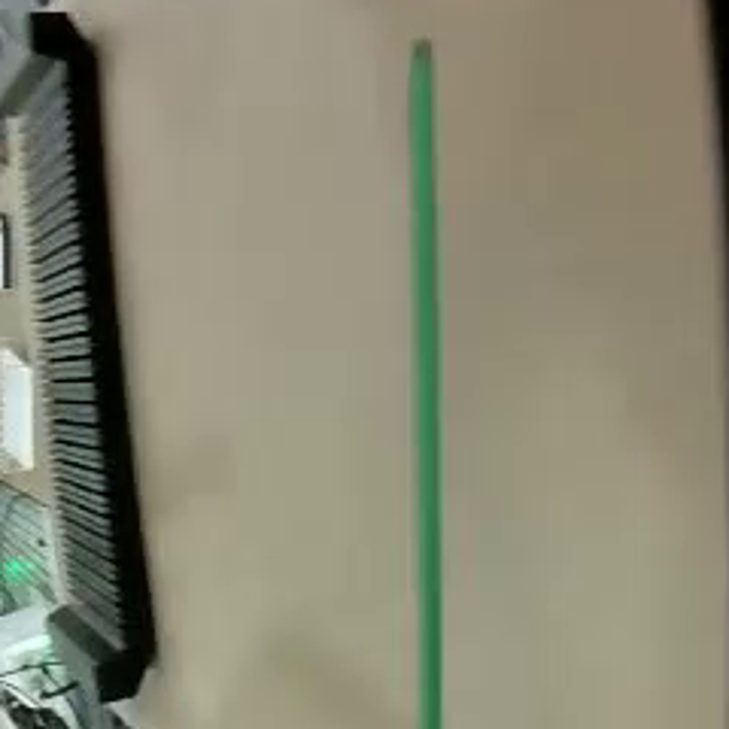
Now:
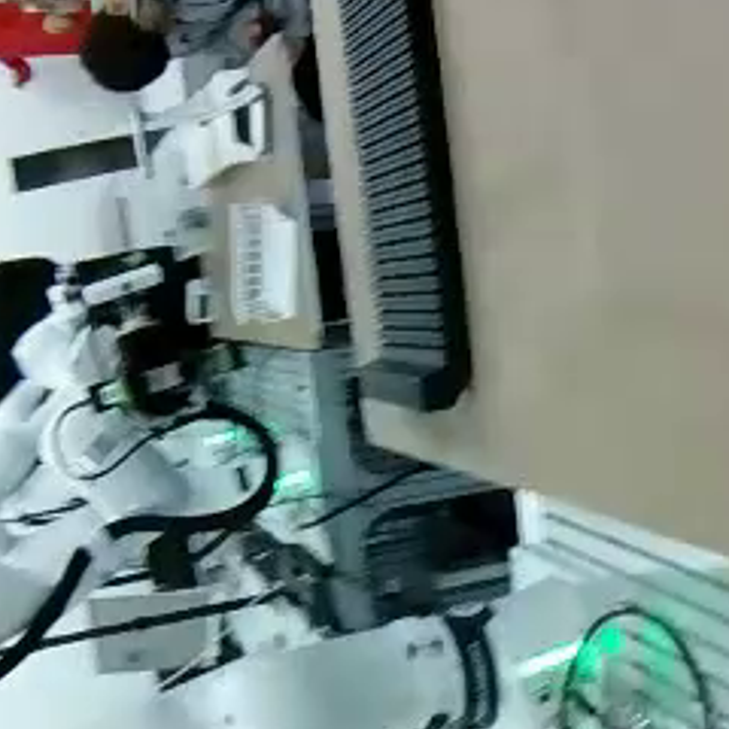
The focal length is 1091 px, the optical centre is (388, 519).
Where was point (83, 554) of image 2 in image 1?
out of view
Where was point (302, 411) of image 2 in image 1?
[46, 569]
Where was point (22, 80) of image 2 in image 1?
out of view
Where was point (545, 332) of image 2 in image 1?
[222, 645]
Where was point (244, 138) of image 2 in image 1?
out of view
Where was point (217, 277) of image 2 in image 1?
out of view
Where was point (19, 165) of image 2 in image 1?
out of view
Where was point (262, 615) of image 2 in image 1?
out of view
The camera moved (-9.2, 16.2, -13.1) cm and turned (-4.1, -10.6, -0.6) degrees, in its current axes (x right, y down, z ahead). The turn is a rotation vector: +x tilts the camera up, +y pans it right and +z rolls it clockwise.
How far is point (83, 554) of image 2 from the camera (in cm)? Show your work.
Same point in image 1: out of view, so can't triangulate
Depth ≈ 114.3 cm
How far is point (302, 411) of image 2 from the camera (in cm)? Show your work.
Same point in image 1: (46, 569)
Lens distortion: too large to triangulate
Depth ≈ 219.5 cm
